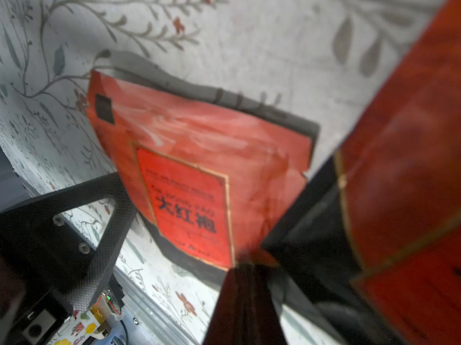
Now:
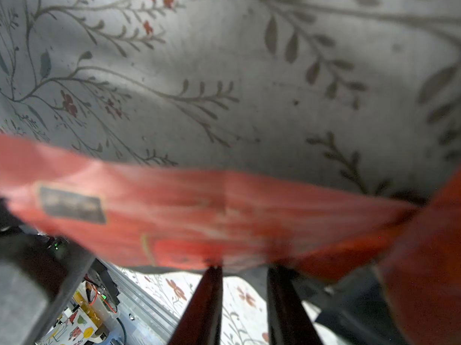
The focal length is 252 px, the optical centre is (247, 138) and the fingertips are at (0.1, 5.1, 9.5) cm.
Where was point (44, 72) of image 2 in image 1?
[58, 69]
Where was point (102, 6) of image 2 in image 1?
out of view
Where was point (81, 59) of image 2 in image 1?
[97, 57]
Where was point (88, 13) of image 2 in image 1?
[109, 7]
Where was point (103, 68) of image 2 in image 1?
[122, 69]
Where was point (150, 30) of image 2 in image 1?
[181, 29]
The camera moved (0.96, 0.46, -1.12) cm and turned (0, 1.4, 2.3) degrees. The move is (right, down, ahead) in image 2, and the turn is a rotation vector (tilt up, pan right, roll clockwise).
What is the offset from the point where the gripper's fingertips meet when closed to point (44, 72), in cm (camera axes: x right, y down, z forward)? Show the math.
Match in image 1: (58, 69)
Lens distortion: small
Corrected for the turn = (58, 69) rotated by (0, -1.4, -2.3) degrees = (46, 76)
Disparity in y = 76 − 72 = 4 px, too small to triangulate
Estimated depth ≈ 14.0 cm
Right of the camera ≈ -11.3 cm
Down from the camera ≈ -3.4 cm
Offset = (right, down, depth) − fingertips = (-11.3, -3.4, 14.0) − (0.1, 5.1, 9.5) = (-11.4, -8.5, 4.5) cm
Between the fingers? no
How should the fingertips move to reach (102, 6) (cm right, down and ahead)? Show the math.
Match in image 1: out of view, so can't triangulate
Estimated depth ≈ 8.5 cm
Right of the camera ≈ -4.9 cm
Down from the camera ≈ -4.2 cm
Offset = (right, down, depth) − fingertips = (-4.9, -4.2, 8.5) − (0.1, 5.1, 9.5) = (-5.0, -9.3, -1.0) cm
Between the fingers? no
